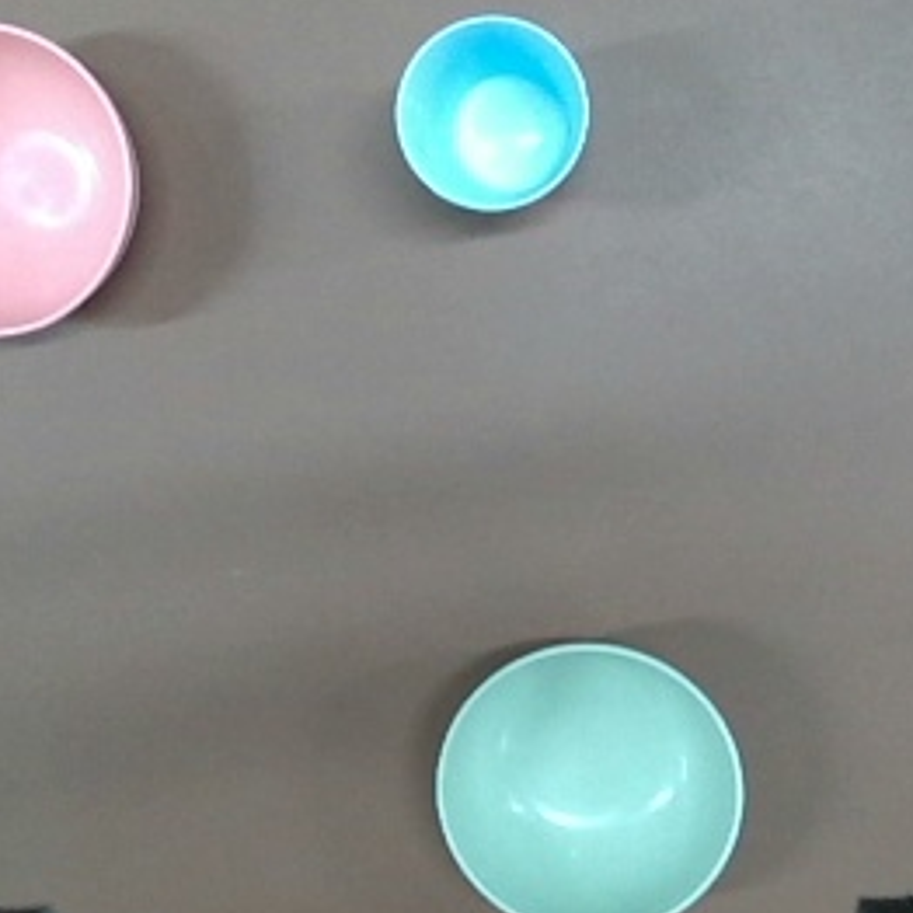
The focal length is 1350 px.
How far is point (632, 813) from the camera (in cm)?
63.4
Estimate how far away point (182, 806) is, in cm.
65.4
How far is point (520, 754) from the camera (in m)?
0.63
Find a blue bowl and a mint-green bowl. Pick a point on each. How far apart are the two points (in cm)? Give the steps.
Blue bowl: pixel (493, 106), depth ≈ 59.3 cm
Mint-green bowl: pixel (587, 771), depth ≈ 63.5 cm
Offset in the image plane ≈ 30.6 cm
Depth offset = 63.5 - 59.3 = 4.2 cm
Distance = √(offset in the image plane² + depth offset²) = √(30.6² + 4.2²) = 30.9 cm
